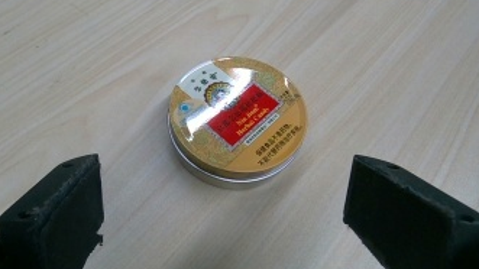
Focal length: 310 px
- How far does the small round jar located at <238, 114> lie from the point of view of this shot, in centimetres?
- ~15.6 cm
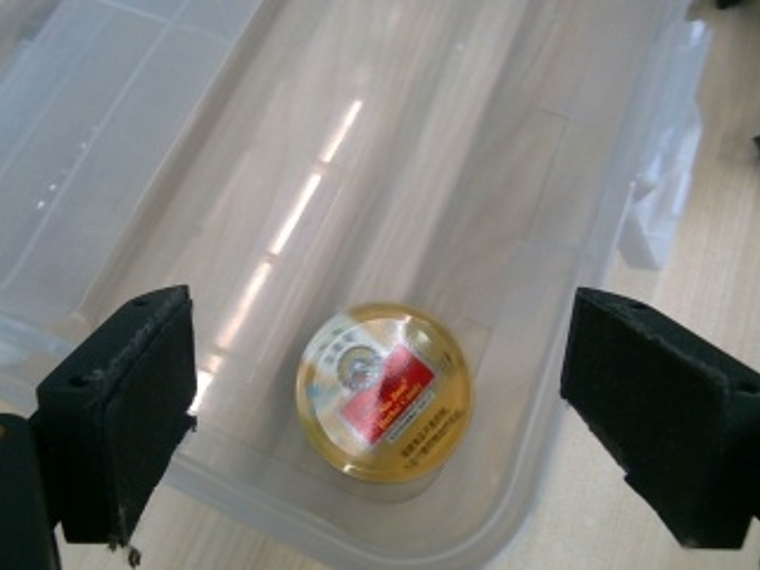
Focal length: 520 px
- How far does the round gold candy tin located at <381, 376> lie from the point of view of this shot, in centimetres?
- ~22.3 cm
